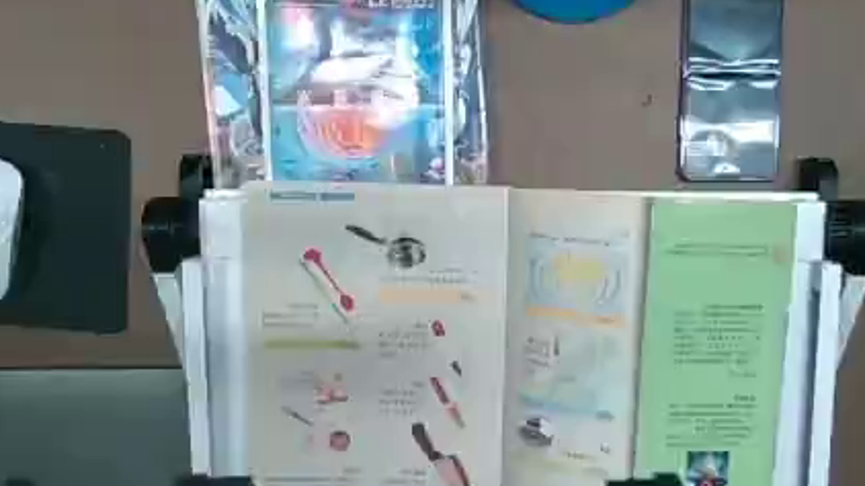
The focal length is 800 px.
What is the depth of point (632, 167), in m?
0.618
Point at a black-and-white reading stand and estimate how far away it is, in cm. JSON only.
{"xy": [841, 240], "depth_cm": 49.0}
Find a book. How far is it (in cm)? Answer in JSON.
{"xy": [499, 363], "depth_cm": 50.6}
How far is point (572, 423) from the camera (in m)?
0.476
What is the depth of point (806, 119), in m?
0.611
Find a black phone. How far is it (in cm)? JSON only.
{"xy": [734, 62], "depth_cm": 60.1}
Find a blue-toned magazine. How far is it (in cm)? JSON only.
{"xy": [345, 23], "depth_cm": 57.9}
